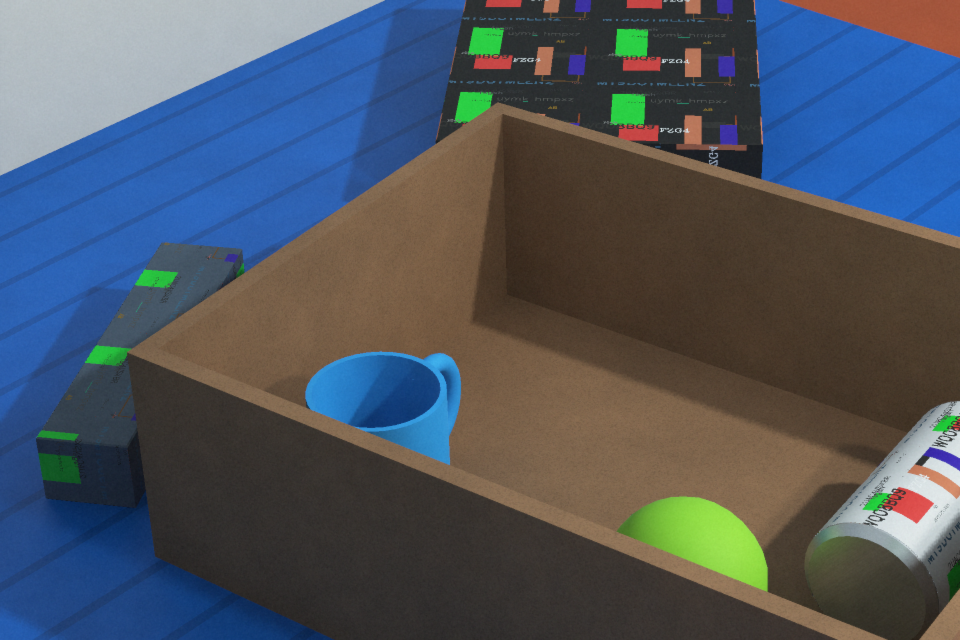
What's the camera depth reading for the box at column 100, row 394? Roughly is fine. ~111 cm
The surface at column 445, row 370 is less than 45 cm from camera, true? no
I want to know how far the surface at column 142, row 454 is from the camera. Roughly is fine. ~103 cm
Estimate how far from the lens the surface at column 296, row 108 is. Roughly is fine. ~147 cm
